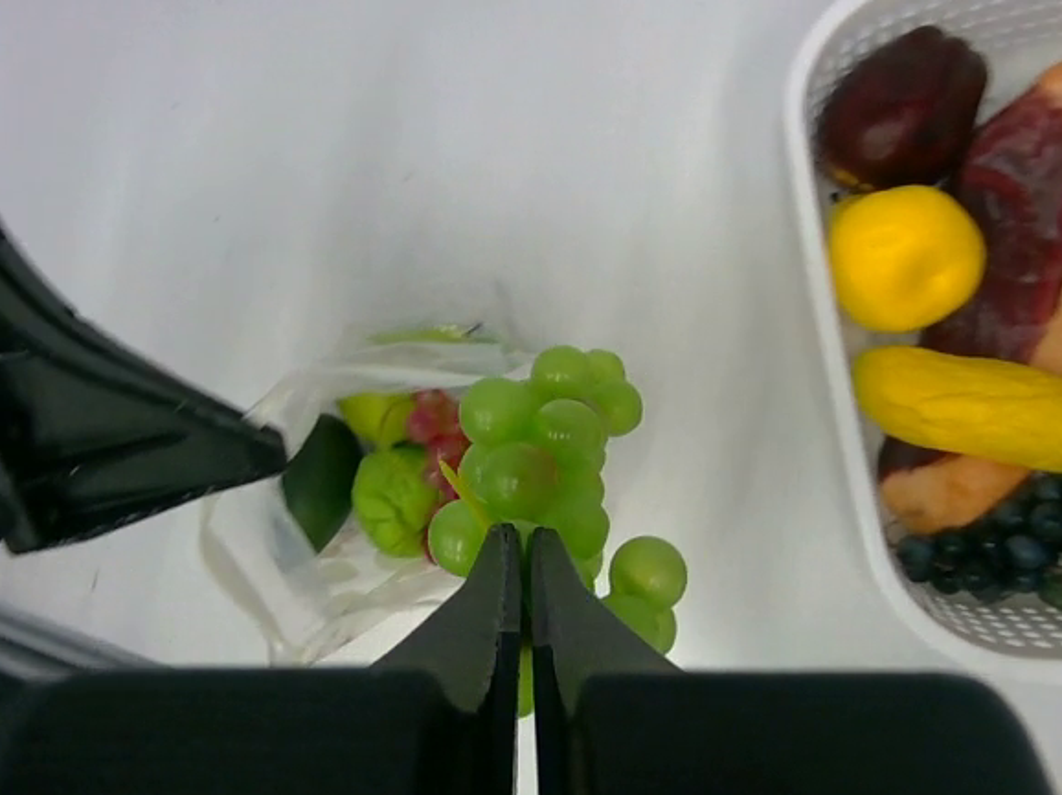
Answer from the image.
[request] If this photo were flipped upside down, would the dark purple fruit at (897,120) appear below the lemon at (904,246)? Answer in JSON.
[reply] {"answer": "yes"}
[request] After the wrist spins the camera 180 degrees about its viewing axis, where does the dark purple fruit at (897,120) appear, right or left? Answer in JSON.
[reply] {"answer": "left"}
[request] Would a gripper entering from the left border of the photo reach the dark purple fruit at (897,120) sooner than one entering from the right border? Answer in JSON.
[reply] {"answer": "no"}
[request] If the image centre were the origin and the x-axis pointed right, would the basket at (1018,638)'s x value be positive or negative? Answer in JSON.
[reply] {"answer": "positive"}
